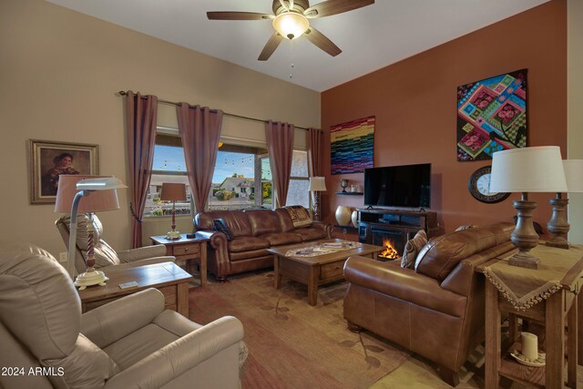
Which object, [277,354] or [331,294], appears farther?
[331,294]

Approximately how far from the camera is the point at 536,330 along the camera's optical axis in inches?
81.9

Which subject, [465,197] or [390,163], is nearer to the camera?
[465,197]

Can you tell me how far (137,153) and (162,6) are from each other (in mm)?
1954

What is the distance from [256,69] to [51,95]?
10.7ft

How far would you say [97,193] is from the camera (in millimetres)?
1751

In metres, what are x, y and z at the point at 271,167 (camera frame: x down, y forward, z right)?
(-0.57, 5.72, -0.43)

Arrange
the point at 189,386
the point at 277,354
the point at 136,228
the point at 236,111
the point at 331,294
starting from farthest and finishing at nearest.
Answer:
the point at 236,111
the point at 136,228
the point at 331,294
the point at 277,354
the point at 189,386

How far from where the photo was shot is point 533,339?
64.7 inches

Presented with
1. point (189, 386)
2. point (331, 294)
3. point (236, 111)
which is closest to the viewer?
point (189, 386)

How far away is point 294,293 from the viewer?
3.30 metres

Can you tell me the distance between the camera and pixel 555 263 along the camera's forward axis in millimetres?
1651

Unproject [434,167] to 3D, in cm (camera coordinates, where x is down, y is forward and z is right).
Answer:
(-46, 453, 237)

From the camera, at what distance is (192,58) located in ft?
15.1

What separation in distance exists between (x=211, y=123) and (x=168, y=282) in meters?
3.36

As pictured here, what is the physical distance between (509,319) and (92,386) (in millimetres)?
2561

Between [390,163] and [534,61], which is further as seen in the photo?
[390,163]

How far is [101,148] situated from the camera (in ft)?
12.5

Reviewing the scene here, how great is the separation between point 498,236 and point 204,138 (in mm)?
4167

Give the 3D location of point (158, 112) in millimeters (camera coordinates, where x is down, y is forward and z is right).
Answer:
(-1279, 4242, -2083)

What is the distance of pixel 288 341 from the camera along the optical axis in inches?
89.6

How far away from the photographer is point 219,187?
207 inches

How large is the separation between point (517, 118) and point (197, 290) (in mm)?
4787
